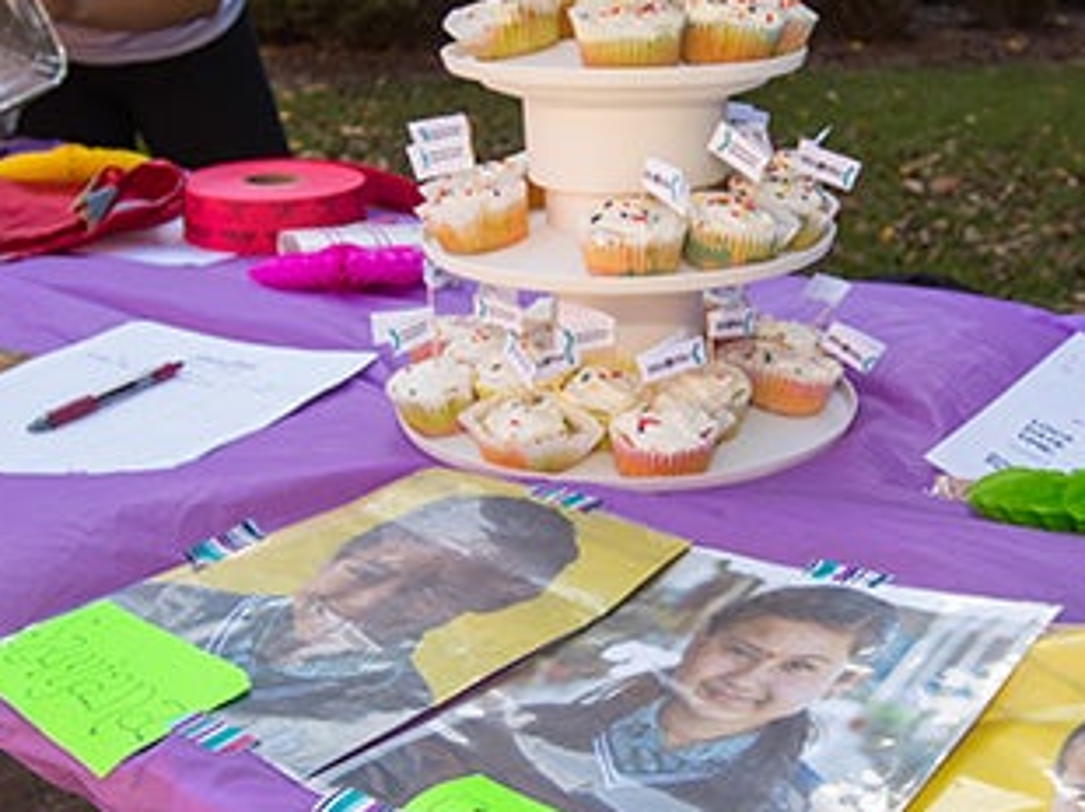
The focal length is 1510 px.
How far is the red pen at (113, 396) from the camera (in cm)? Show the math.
Edge pixels: (28, 430), (183, 362)
Real size across the view: about 17.0 cm
Apparent size = sqrt((183 - 28)^2 + (430 - 362)^2) = 169 px
Distance = focal length * real size / apparent size = 1510 * 17.0 / 169 = 151.9 cm
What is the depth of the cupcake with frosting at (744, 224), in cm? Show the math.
Edge pixels: (686, 230), (790, 231)
Real size across the view: about 8.9 cm
Apparent size = sqrt((790 - 686)^2 + (231 - 230)^2) = 104 px
Distance = focal length * real size / apparent size = 1510 * 8.9 / 104 = 129.2 cm
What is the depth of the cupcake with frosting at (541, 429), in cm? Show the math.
Edge pixels: (464, 431), (603, 436)
Real size across the view: about 12.3 cm
Apparent size = sqrt((603 - 464)^2 + (436 - 431)^2) = 139 px
Distance = focal length * real size / apparent size = 1510 * 12.3 / 139 = 133.6 cm
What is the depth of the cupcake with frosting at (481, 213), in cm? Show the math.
Edge pixels: (419, 207), (529, 207)
Real size across the view: about 9.9 cm
Apparent size = 529 - 419 = 110 px
Distance = focal length * real size / apparent size = 1510 * 9.9 / 110 = 135.9 cm
